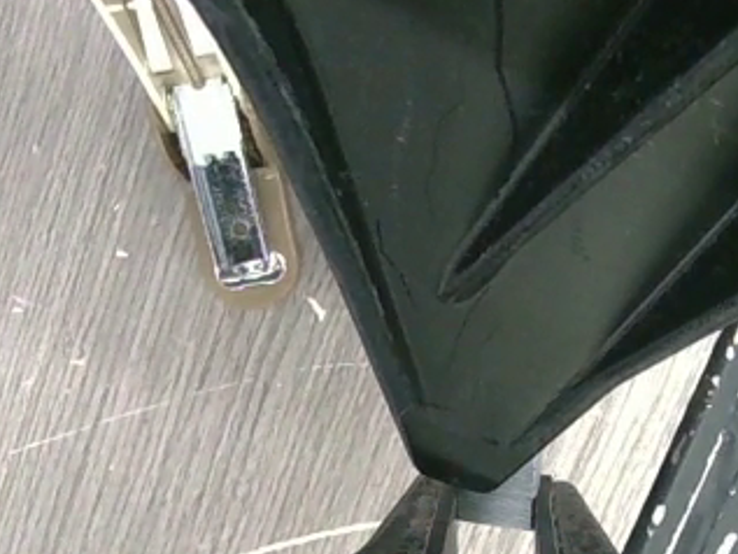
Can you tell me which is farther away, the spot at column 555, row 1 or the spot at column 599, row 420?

The spot at column 599, row 420 is more distant.

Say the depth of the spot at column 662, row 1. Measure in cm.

The camera is 7.8 centimeters from the spot at column 662, row 1.

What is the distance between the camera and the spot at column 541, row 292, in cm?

Approximately 9.7 centimeters.

